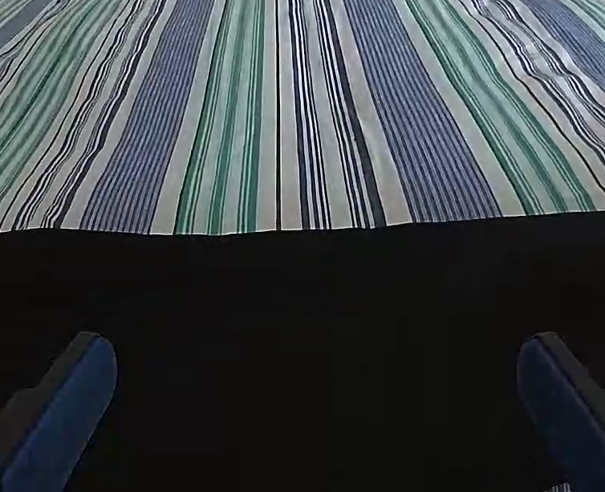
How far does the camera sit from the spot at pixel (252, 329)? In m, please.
0.219 m

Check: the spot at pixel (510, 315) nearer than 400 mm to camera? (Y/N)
Y

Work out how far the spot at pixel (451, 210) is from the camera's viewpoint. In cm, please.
27.3 cm

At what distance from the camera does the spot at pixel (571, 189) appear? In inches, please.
10.8 in

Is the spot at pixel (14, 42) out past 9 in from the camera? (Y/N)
Y

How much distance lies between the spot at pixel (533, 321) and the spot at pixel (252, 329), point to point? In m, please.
0.127 m

